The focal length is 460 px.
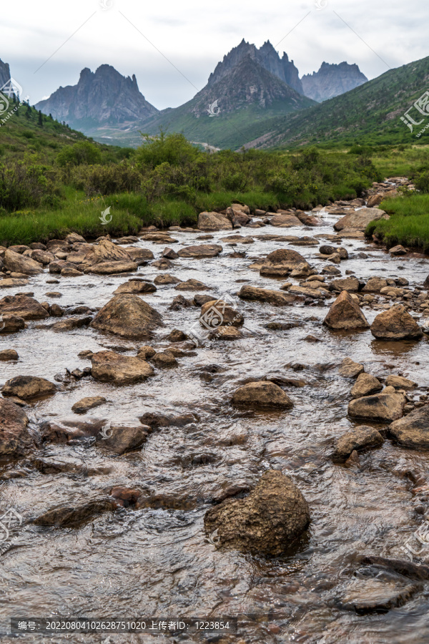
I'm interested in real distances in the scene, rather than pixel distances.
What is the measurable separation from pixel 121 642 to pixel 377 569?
5.89 feet

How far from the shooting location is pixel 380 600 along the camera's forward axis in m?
3.00

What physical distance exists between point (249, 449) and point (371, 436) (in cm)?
130

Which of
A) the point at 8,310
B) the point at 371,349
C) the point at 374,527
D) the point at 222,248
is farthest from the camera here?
the point at 222,248

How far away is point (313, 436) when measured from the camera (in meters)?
5.21

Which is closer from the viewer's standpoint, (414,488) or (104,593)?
(104,593)

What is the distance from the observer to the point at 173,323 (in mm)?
9312

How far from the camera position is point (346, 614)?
2.96m

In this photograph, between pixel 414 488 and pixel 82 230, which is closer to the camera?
pixel 414 488

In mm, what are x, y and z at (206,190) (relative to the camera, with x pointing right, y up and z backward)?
(-432, 7553, -26703)

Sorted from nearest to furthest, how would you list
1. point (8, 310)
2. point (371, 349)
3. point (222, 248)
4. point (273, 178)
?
1. point (371, 349)
2. point (8, 310)
3. point (222, 248)
4. point (273, 178)

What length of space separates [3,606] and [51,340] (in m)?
5.71

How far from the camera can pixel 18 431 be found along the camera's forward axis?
487cm

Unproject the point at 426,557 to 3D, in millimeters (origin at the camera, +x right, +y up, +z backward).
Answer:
(1557, -1730, -3406)

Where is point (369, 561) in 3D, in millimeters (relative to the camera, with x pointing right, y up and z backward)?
(1122, -1733, -3361)

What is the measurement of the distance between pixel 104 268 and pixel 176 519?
10.6 metres

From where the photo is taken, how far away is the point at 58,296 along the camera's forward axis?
35.8ft

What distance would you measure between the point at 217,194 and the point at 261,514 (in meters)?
24.1

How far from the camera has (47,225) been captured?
16.8m

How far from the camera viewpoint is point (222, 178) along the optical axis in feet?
93.7

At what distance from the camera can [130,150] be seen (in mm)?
60312

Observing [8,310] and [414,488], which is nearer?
[414,488]

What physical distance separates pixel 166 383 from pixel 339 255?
10613 millimetres
